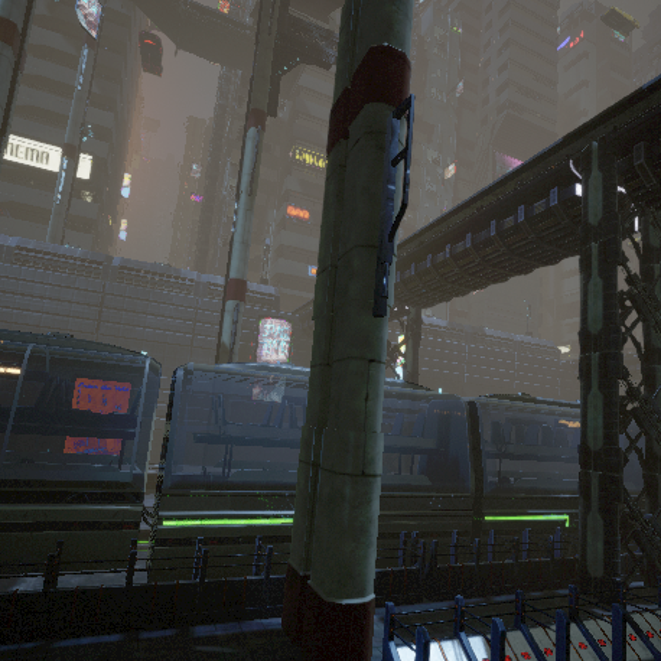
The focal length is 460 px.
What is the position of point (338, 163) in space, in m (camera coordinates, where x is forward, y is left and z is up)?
(9.03, -0.18, 3.17)

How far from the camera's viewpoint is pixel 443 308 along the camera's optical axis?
189ft

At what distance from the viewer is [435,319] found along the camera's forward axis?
42.8m

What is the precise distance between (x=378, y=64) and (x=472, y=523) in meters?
11.4

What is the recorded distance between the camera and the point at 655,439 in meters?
11.5

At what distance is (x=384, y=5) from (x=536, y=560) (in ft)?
41.1

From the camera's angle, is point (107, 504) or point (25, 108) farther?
point (25, 108)

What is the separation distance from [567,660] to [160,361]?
30.9m

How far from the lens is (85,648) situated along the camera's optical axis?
7149mm

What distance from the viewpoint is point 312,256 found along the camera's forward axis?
4909 cm

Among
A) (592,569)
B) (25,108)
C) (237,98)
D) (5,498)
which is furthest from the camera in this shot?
(237,98)

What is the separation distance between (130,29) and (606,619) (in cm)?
6013

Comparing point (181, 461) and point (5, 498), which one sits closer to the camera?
point (5, 498)

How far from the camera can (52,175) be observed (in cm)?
4283

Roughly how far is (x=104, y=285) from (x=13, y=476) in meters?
26.2

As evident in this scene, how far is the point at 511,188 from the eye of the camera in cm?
1572

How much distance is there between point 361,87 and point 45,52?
50.3m

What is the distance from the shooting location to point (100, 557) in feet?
29.7

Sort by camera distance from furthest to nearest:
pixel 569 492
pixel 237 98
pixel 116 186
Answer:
pixel 116 186 → pixel 237 98 → pixel 569 492

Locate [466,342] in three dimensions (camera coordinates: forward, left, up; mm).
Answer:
(43141, -13058, -1234)

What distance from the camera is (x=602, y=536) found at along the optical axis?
1046cm

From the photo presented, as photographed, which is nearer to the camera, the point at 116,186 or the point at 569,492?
the point at 569,492

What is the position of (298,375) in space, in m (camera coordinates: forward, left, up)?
(12.09, 0.81, -1.21)
